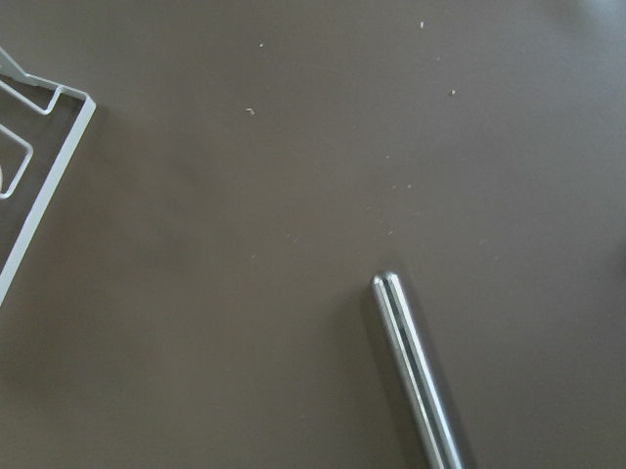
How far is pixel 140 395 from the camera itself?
32.9cm

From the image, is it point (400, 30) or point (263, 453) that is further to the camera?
point (400, 30)

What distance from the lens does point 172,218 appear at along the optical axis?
0.361m

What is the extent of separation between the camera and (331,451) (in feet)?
1.072

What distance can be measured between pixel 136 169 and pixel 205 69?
105 millimetres

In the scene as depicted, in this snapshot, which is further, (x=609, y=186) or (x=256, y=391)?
(x=609, y=186)

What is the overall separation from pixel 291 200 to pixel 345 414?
16.9 centimetres

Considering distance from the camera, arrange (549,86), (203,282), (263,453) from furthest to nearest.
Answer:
(549,86)
(203,282)
(263,453)

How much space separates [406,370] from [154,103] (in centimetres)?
29.5

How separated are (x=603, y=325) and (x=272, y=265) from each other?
0.867 feet

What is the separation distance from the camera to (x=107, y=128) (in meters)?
0.375

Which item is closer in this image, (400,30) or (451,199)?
(451,199)

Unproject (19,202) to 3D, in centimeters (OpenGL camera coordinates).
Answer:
(-23.1, 2.7, -35.6)

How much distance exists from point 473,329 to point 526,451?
0.094 metres

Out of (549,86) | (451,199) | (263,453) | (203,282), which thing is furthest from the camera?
(549,86)

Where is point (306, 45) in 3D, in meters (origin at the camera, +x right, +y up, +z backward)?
(-0.006, 0.170, -0.402)

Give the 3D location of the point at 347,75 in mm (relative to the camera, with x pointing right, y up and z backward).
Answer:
(30, 141, -397)

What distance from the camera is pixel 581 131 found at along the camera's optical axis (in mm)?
395

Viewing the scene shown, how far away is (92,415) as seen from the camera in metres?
0.325

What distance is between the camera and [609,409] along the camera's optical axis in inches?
13.47

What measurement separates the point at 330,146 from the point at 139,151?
157 millimetres

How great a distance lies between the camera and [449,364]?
0.344 metres

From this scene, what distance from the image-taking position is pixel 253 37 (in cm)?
40.1
